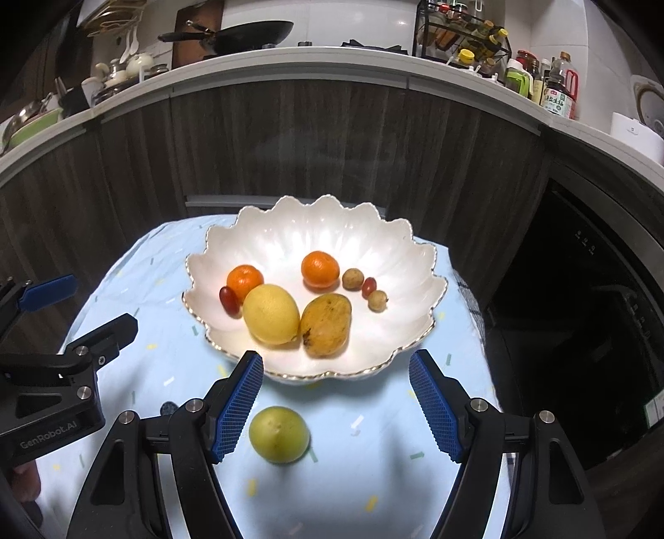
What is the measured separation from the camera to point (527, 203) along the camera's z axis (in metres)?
0.525

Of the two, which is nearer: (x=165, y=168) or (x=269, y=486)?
(x=269, y=486)

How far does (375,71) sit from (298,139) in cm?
24.0

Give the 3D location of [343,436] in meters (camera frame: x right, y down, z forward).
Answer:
(0.007, 0.132, 0.196)

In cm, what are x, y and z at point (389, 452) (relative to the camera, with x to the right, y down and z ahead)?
(4.7, 14.4, 18.4)

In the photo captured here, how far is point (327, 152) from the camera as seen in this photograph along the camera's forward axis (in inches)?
21.24

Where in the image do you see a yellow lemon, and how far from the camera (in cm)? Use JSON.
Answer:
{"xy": [271, 313], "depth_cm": 22.6}

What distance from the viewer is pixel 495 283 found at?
2.280 ft

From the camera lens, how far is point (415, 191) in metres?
0.579

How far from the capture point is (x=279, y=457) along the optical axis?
0.156 m

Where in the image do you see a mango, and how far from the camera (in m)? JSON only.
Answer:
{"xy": [326, 324], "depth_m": 0.234}

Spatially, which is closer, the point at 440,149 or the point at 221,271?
the point at 221,271

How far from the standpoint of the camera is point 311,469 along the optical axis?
0.563ft

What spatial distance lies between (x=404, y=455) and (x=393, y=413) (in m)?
0.042

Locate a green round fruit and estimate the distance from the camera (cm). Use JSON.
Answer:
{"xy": [279, 433], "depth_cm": 15.9}

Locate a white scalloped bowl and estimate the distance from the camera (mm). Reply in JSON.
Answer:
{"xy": [419, 265], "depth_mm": 296}

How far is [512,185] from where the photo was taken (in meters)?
0.512

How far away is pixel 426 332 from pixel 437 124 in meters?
0.496

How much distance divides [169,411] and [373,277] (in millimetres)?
291

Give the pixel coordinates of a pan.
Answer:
(245, 30)

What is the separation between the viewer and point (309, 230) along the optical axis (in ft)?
1.220

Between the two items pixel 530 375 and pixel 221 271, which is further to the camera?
pixel 530 375
